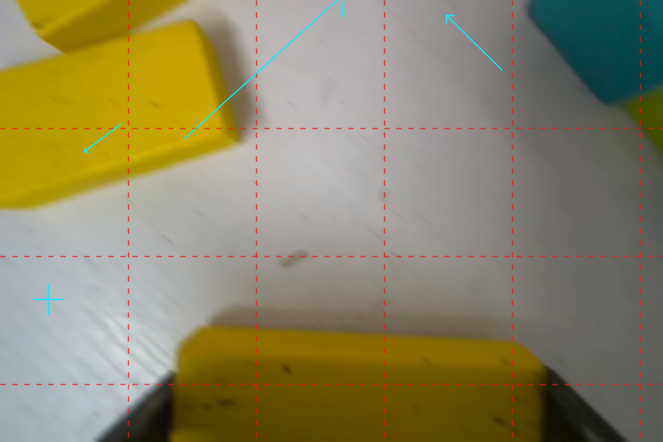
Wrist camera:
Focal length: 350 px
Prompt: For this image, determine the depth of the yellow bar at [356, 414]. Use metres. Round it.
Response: 0.08

